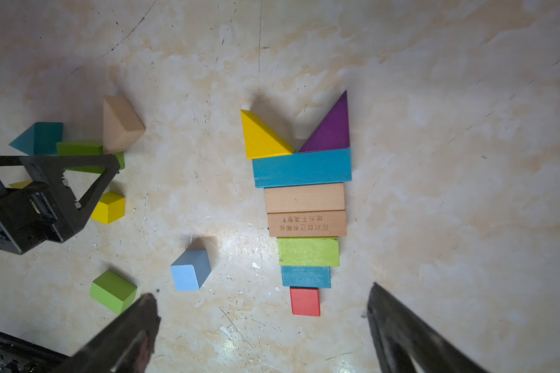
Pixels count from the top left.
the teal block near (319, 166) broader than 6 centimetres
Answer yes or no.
no
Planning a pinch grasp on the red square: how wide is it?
2.9 centimetres
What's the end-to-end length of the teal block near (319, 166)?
8.9 centimetres
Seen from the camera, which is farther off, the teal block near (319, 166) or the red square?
the red square
